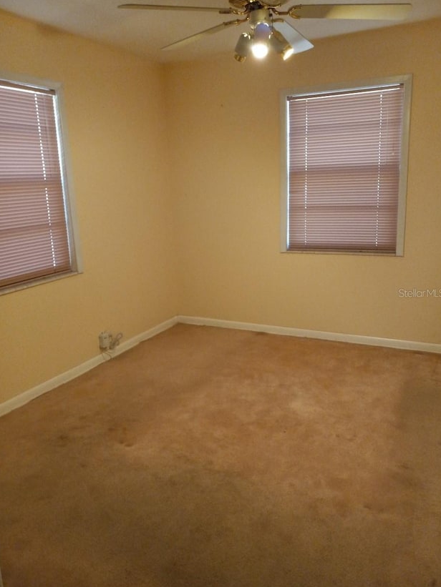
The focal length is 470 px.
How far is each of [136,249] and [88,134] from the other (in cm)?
115

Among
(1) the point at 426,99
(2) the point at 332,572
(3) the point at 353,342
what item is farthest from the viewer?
(3) the point at 353,342

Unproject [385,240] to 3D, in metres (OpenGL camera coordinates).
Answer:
(1.44, 0.46, -4.11)

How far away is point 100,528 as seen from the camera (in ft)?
7.10

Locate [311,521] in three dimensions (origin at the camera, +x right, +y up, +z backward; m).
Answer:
(0.42, -1.05, -2.16)

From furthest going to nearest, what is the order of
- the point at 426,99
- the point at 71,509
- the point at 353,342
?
the point at 353,342, the point at 426,99, the point at 71,509

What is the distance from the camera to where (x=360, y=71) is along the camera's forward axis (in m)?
3.87

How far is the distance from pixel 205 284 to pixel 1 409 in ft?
7.88

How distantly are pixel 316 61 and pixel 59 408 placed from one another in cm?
349

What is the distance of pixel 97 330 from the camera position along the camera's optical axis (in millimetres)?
4084

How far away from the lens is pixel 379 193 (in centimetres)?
405

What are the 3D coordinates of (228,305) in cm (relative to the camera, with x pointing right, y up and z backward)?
(8, -13, -494)

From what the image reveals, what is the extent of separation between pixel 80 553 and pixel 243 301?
10.2 ft

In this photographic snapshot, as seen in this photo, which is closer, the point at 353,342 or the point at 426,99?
the point at 426,99

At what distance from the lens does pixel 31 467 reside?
104 inches

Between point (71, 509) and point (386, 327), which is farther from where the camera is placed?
point (386, 327)

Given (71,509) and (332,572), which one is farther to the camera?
(71,509)

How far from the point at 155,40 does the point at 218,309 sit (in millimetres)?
2578

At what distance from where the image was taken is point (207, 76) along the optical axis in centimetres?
450

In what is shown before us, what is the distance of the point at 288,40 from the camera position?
280 centimetres

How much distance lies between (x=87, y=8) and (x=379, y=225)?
2793 mm

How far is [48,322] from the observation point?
3586 mm

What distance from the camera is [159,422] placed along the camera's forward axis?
3.09m
